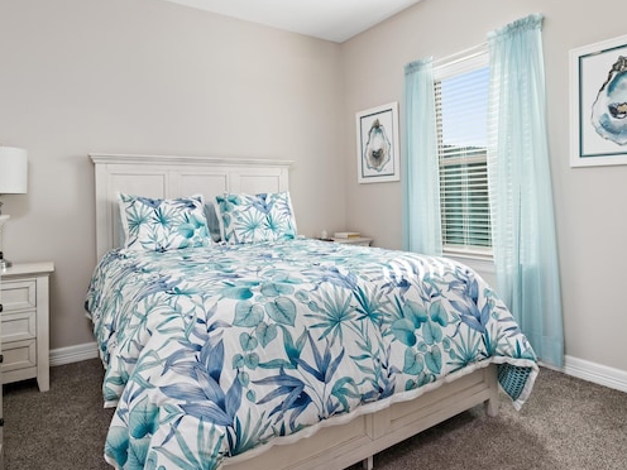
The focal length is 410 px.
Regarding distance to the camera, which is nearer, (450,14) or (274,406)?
(274,406)

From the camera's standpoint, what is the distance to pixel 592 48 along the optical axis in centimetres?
238

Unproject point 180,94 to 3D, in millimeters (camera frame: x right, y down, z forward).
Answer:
(-1122, -1188, 3473)

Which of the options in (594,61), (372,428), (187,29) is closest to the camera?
(372,428)

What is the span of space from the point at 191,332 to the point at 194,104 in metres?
2.71

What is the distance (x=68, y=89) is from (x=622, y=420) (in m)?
3.97

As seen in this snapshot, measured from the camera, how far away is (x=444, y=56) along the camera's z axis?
3298 millimetres

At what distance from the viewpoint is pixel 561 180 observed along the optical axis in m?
2.59

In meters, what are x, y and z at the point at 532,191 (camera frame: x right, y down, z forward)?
(1.43, -0.29, 2.68)

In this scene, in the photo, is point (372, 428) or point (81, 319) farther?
point (81, 319)

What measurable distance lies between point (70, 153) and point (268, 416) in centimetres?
265

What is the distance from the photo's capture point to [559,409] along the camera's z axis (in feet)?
7.05

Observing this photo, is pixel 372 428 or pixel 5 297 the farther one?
pixel 5 297

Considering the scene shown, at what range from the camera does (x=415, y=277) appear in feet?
6.16

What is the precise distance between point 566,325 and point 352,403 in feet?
6.01

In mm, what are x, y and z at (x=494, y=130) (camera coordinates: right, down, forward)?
(1302, -749, 2934)

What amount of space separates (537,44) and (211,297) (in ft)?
8.52

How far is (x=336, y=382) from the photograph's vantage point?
1.51 m

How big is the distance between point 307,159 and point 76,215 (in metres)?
2.14

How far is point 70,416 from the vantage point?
2.25 metres

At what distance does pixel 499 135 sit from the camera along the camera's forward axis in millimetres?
2861

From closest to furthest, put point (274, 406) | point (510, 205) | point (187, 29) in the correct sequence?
point (274, 406) → point (510, 205) → point (187, 29)

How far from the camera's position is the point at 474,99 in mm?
3165
